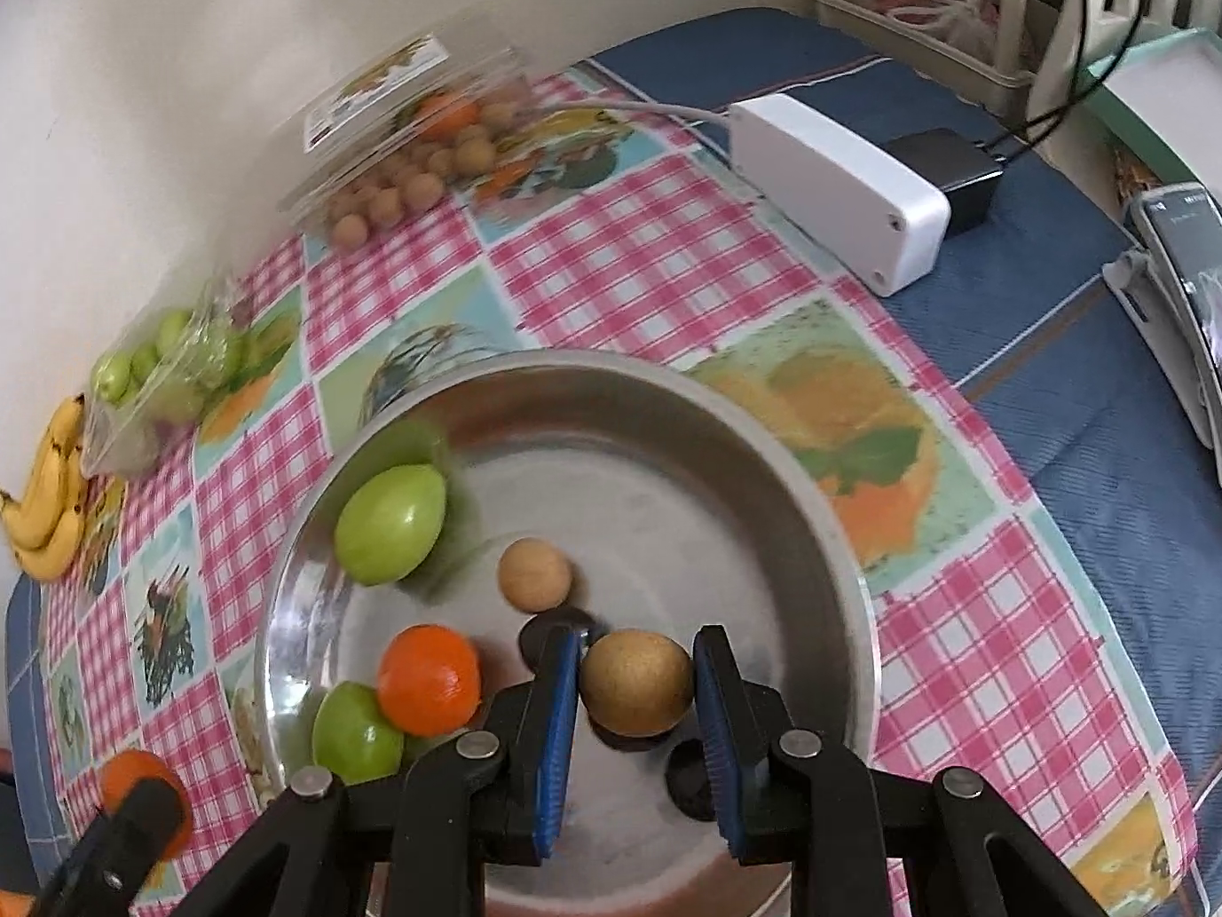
Question: Which side of the image has the green fruit located at (x=390, y=524) in it, right or left?
(a) left (b) right
Answer: (a)

Question: Would the green fruit located at (x=390, y=524) have to move leftward in the picture to reach its centre?
(a) yes (b) no
Answer: (b)

